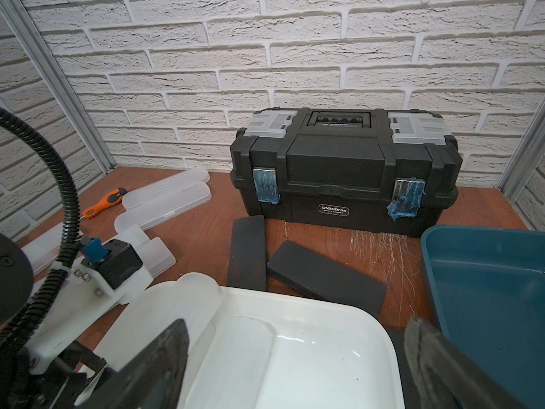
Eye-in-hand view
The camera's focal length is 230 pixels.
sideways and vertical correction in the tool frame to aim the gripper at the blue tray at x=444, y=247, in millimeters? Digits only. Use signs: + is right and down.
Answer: +250, +159
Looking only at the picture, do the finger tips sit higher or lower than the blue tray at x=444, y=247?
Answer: lower
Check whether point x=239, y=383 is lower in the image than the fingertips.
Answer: yes
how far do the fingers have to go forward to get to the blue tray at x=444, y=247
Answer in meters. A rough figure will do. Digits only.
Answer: 0.26
